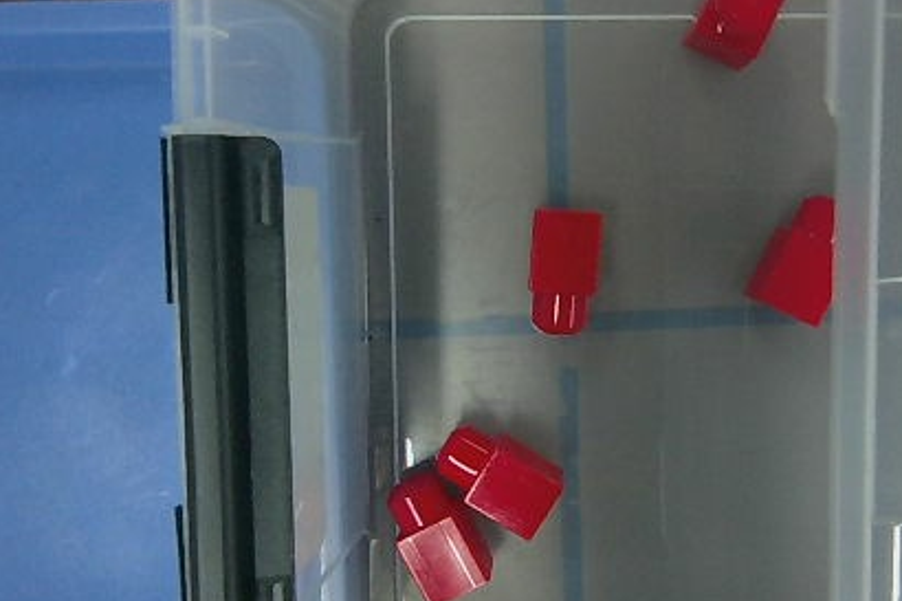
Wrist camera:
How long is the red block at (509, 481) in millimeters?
about 59mm

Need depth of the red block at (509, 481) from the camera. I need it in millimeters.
about 475mm

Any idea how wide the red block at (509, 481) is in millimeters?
about 36mm

